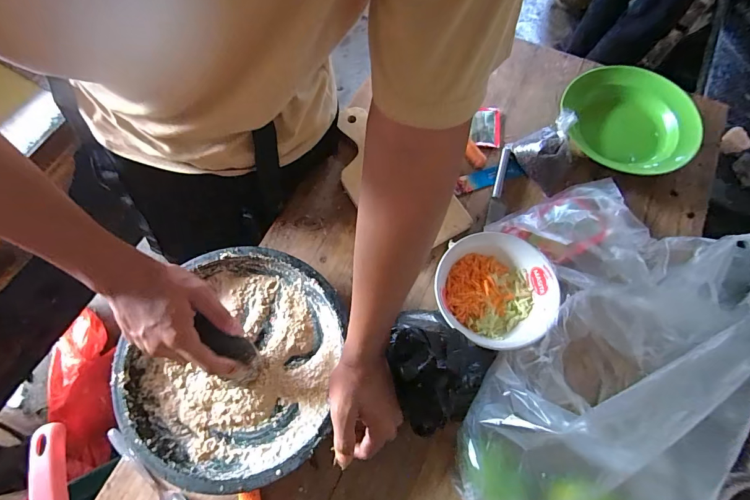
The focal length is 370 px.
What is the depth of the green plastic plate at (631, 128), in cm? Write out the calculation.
Edges: (561, 113), (700, 114)
Physical size ≈ 22.6 cm
Size in pixels = √((700 - 561)² + (114 - 113)²) = 139 px
Distance from the camera = focal length × physical size / size in pixels = 370 × 22.6 / 139 = 60.2 cm
